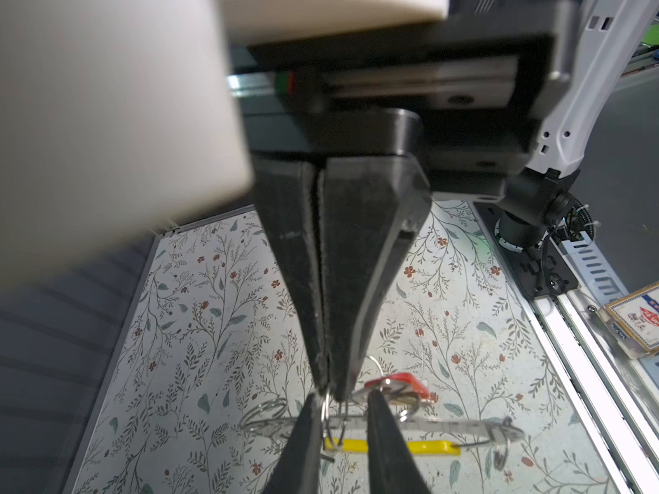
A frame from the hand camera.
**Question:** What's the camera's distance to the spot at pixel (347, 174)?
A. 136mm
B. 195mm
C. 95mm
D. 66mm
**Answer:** D

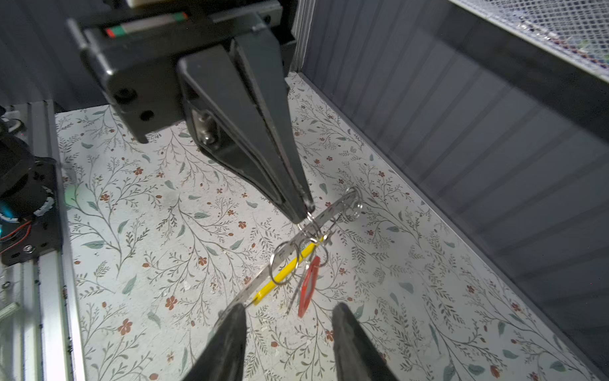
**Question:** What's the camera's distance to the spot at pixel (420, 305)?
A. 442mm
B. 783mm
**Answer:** A

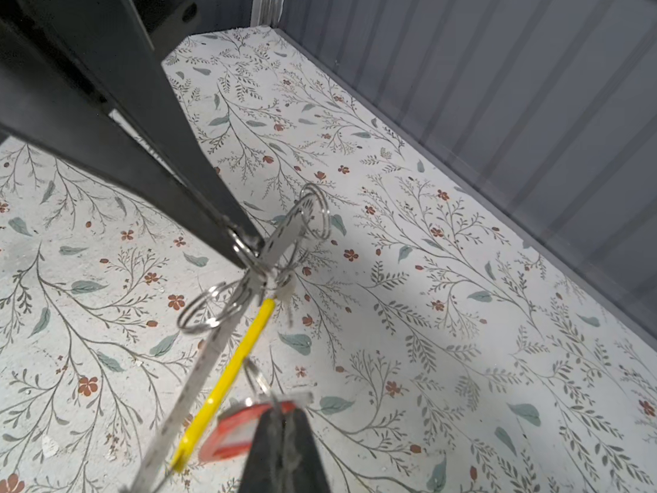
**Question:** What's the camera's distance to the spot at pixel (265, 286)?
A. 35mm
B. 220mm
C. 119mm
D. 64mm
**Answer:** C

